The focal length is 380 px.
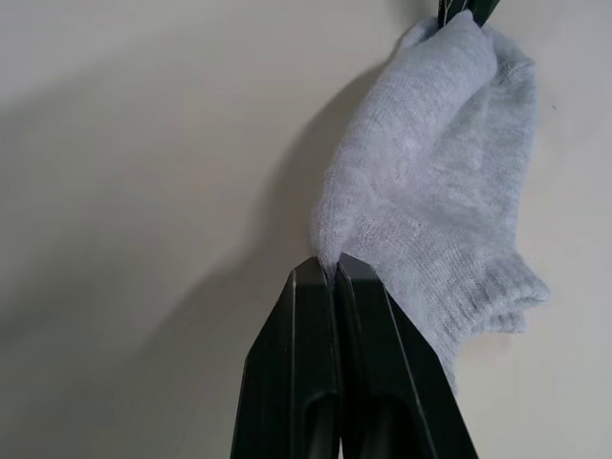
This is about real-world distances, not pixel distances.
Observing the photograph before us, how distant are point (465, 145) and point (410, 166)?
0.125 ft

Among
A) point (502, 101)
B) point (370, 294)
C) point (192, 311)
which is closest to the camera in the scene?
point (370, 294)

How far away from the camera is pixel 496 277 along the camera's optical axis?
0.358 ft

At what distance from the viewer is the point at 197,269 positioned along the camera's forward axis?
0.11 m

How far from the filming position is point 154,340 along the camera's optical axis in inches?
3.85

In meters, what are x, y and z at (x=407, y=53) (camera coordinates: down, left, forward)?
(-0.068, -0.039, 0.144)

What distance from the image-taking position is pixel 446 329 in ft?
0.35

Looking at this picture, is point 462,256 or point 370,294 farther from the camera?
point 462,256

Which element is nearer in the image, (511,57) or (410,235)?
(410,235)

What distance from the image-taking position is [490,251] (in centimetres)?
11.5

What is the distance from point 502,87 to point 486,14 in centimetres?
3.9

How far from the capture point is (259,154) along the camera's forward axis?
0.12 m

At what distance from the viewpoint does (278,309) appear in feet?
0.23

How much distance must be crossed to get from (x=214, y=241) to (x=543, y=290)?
0.340 feet

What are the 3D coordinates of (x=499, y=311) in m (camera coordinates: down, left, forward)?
(0.025, -0.057, 0.110)

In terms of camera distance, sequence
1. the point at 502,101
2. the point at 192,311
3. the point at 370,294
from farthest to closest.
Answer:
the point at 502,101
the point at 192,311
the point at 370,294

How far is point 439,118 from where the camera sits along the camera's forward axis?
0.13 metres

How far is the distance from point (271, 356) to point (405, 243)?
0.206ft

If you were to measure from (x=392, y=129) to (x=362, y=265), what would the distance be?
0.164ft

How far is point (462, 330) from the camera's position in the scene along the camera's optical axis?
0.11 meters

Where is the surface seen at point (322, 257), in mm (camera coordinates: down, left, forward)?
(7, -4, 85)

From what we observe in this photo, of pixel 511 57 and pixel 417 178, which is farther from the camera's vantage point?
pixel 511 57

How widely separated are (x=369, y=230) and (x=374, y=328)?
4.6cm
